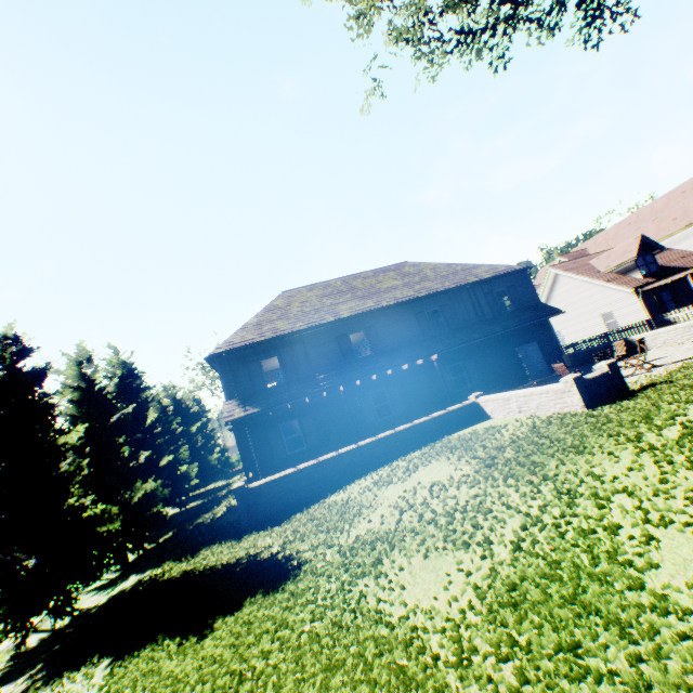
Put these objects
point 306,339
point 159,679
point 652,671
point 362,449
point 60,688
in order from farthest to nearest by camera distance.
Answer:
point 306,339 → point 362,449 → point 60,688 → point 159,679 → point 652,671

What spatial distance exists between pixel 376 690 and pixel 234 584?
19.8 feet

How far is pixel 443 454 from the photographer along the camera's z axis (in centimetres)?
1079

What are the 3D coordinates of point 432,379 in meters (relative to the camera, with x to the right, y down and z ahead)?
(4.93, 1.89, 19.84)

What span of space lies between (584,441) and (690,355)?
28.7 feet

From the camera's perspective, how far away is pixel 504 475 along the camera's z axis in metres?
7.12

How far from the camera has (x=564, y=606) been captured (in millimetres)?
3365

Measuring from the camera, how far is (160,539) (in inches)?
724

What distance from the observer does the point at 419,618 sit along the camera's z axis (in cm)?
417

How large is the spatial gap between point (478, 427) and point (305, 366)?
9.22 m

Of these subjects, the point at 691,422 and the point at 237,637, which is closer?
the point at 237,637

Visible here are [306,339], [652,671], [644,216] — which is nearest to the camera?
[652,671]

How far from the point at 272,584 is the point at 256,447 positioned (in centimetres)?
1024

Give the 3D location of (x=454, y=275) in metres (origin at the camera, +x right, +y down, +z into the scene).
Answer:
(7.16, -4.71, 23.03)

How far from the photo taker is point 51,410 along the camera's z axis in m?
13.4

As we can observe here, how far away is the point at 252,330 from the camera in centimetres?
1934

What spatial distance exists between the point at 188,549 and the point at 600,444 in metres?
13.9

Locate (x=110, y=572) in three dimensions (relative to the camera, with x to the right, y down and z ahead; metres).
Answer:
(-11.42, 10.94, 16.80)

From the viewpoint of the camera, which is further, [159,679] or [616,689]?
[159,679]

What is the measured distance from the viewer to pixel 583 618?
3.20 meters

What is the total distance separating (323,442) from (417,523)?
37.3 feet

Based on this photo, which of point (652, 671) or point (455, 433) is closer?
point (652, 671)

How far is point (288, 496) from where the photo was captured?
1222 cm
